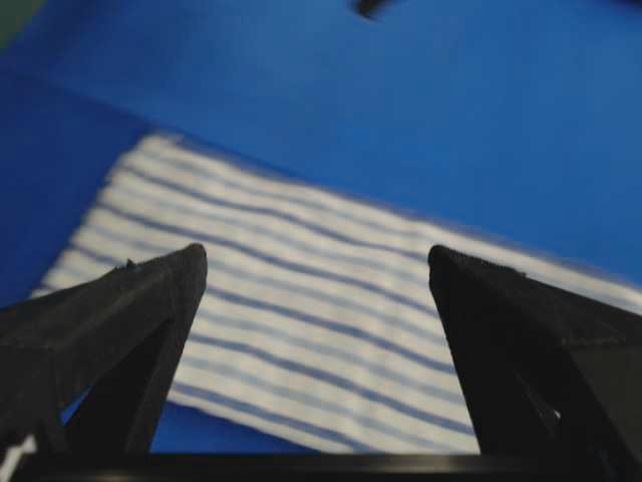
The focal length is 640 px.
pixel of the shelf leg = no shelf leg in this image
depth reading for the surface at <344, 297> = 322 mm
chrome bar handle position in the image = not in view
